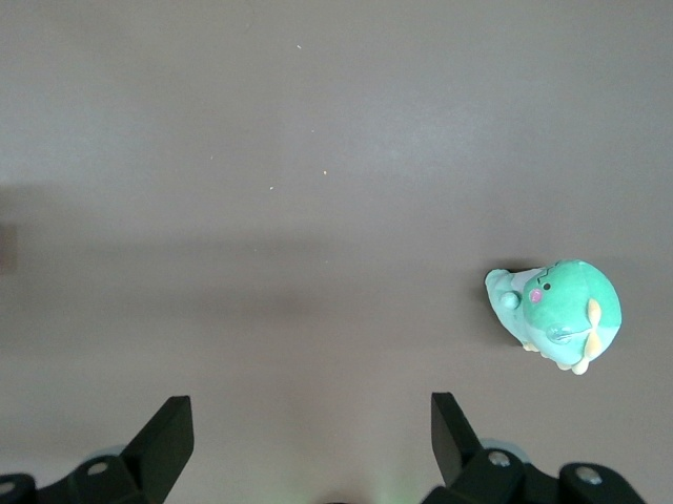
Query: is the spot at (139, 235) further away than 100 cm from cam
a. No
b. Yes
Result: a
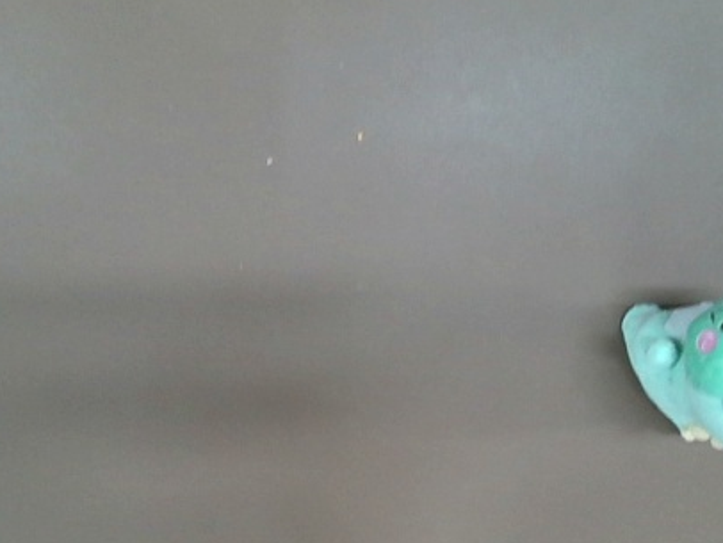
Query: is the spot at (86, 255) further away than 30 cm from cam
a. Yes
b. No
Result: a
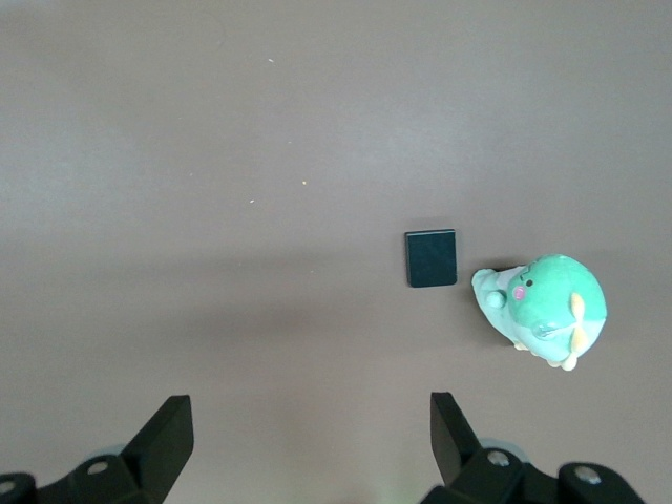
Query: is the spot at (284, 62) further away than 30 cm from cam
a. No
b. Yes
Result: b
